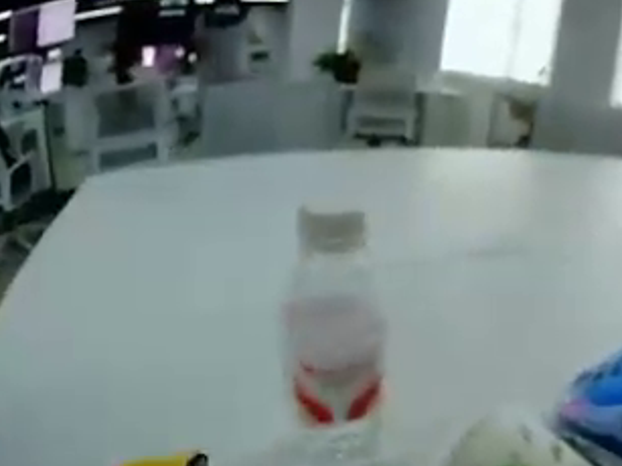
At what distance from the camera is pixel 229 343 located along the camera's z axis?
1.267ft

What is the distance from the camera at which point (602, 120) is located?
2382mm

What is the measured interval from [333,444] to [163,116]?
7.824 feet

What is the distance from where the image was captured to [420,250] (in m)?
0.555

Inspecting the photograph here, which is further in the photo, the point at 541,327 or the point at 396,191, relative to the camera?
the point at 396,191

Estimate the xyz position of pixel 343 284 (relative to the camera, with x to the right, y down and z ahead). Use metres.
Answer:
(0.015, 0.023, 0.196)

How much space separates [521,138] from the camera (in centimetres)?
284.5

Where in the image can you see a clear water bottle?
(333, 361)

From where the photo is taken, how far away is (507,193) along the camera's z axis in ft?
2.614

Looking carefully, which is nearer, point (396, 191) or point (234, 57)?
point (396, 191)

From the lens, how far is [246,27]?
2.472 meters

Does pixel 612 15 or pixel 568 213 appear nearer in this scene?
pixel 568 213

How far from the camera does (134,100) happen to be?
7.257 feet

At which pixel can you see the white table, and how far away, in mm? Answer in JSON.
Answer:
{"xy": [159, 280], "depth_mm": 498}

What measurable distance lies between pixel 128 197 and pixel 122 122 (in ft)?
5.672

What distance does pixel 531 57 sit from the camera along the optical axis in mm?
2994

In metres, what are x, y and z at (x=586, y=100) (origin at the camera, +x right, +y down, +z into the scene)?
(1.888, -1.017, 2.518)

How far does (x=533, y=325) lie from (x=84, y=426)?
436 mm

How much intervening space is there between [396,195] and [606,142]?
2.476m
